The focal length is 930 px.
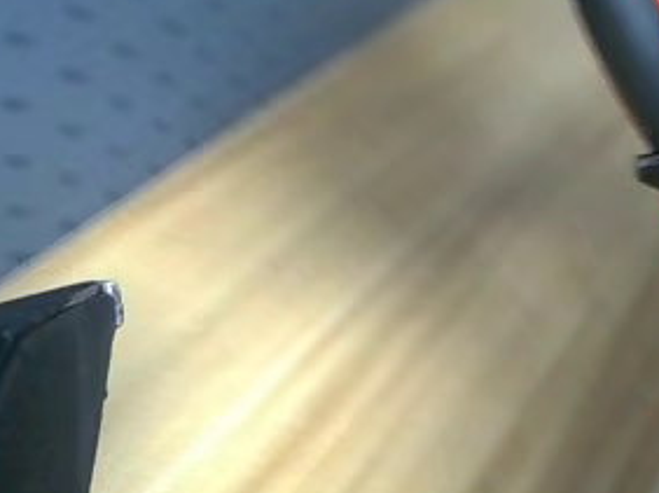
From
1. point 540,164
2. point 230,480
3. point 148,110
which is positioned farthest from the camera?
point 540,164

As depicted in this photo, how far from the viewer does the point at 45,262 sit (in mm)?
356

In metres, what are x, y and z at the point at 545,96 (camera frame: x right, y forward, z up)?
(0.122, 0.518, 0.085)

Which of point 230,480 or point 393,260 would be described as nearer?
point 230,480

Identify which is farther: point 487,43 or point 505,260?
point 487,43

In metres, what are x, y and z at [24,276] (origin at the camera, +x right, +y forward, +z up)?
(-0.114, 0.349, -0.011)

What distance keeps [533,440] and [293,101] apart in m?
0.204

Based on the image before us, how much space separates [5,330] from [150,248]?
0.965 feet

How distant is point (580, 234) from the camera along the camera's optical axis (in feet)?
1.453

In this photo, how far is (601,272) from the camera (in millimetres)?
428

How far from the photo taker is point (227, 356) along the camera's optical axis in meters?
0.347

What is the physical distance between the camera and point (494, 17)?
0.564m

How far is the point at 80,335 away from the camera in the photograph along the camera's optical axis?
9.6 cm

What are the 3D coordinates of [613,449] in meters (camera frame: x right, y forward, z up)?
(0.111, 0.359, -0.080)

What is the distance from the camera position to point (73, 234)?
368 millimetres

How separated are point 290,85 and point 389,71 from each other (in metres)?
0.067

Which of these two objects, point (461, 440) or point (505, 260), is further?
point (505, 260)

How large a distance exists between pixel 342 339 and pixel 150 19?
14.1 cm

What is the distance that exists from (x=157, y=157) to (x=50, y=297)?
0.296 m

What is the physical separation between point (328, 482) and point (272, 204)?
0.440 ft

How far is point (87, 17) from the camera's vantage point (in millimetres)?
299

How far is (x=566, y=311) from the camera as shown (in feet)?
1.331

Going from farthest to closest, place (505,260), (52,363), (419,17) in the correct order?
1. (419,17)
2. (505,260)
3. (52,363)
